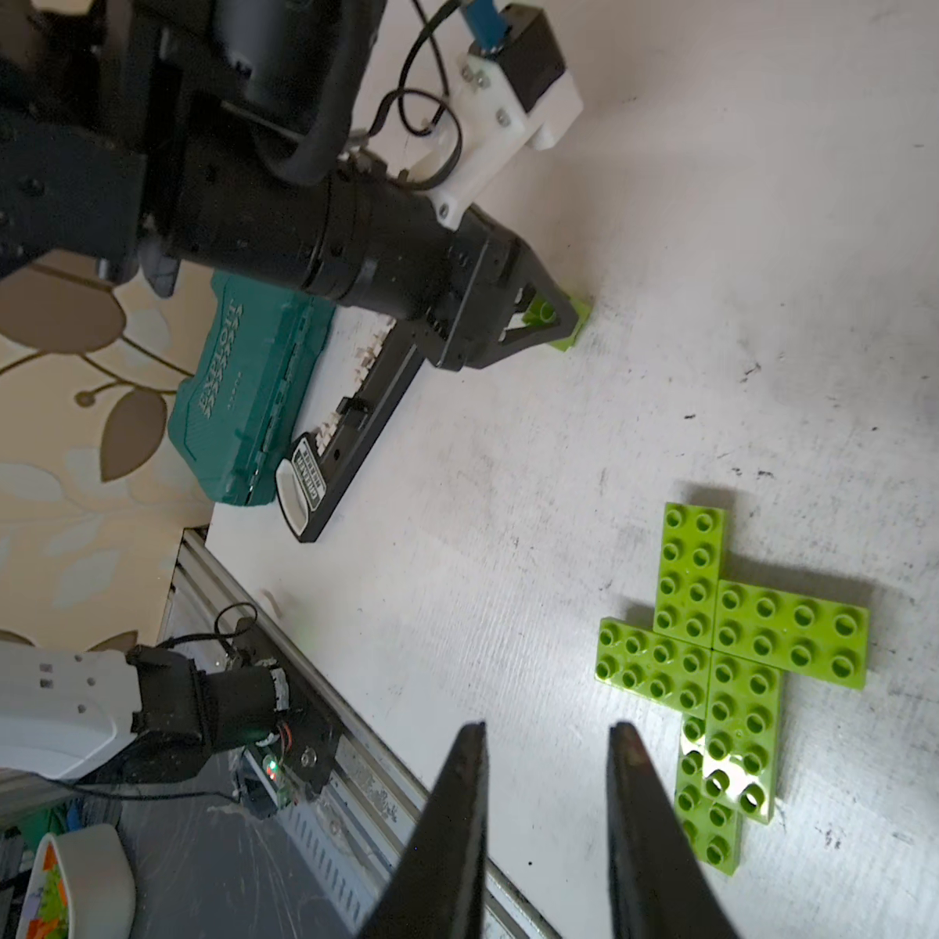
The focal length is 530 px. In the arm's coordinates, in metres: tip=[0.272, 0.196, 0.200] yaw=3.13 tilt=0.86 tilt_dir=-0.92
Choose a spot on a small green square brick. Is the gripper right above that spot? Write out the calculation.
Small green square brick: at (799, 634)
Going straight down, the gripper lands at: (779, 642)
Offset right in the picture ≈ 0.008 m
Offset up in the picture ≈ 0.004 m
Picture right, in the arm's axes = (cos(yaw), sin(yaw)) = (cos(3.13), sin(3.13)) = (-1.000, 0.012)
Picture up, in the arm's axes = (-sin(yaw), cos(yaw)) = (-0.012, -1.000)
Move = offset right × picture right + offset up × picture up = 0.008 × (-1.000, 0.012) + 0.004 × (-0.012, -1.000) = (-0.008, -0.004) m
Goal = tip + move = (0.272, 0.196) + (-0.008, -0.004) = (0.264, 0.192) m
Length of the move = √((-0.008)² + (-0.004)²) = 0.009 m
Lined up (within 0.02 m)? 0.009 < 0.02, so yes
